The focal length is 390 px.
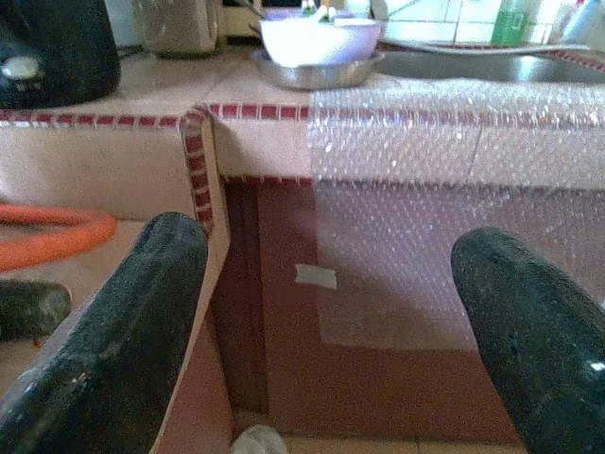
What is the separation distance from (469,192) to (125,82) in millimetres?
441

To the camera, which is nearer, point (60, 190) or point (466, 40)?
point (60, 190)

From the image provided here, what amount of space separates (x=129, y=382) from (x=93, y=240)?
0.250 meters

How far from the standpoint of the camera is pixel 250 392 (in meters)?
0.766

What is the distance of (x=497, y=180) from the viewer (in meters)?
0.395

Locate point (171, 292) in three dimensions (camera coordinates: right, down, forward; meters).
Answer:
(-0.026, 0.013, 0.074)

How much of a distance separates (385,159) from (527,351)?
0.341 meters

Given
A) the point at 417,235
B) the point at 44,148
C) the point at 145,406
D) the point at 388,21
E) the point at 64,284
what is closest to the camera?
the point at 145,406

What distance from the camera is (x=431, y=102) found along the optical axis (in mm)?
416

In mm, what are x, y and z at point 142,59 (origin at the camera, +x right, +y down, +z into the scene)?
(-272, -278, 630)

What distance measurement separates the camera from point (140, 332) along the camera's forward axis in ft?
0.203

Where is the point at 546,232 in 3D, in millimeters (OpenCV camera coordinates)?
(283, 7, 443)

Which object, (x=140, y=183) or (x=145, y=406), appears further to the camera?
(x=140, y=183)

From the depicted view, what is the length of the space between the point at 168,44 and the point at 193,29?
49mm

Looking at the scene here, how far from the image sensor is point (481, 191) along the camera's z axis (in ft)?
1.341

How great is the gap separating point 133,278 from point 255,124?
13.85 inches

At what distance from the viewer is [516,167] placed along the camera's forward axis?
387 mm

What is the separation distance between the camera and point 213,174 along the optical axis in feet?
1.355

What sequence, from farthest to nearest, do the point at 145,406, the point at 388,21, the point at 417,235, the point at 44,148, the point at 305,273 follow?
1. the point at 388,21
2. the point at 305,273
3. the point at 417,235
4. the point at 44,148
5. the point at 145,406

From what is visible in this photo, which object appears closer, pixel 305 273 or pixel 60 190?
pixel 60 190

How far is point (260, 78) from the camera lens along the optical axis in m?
0.513

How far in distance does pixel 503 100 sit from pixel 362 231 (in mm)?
213

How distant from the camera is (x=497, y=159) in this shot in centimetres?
38.5
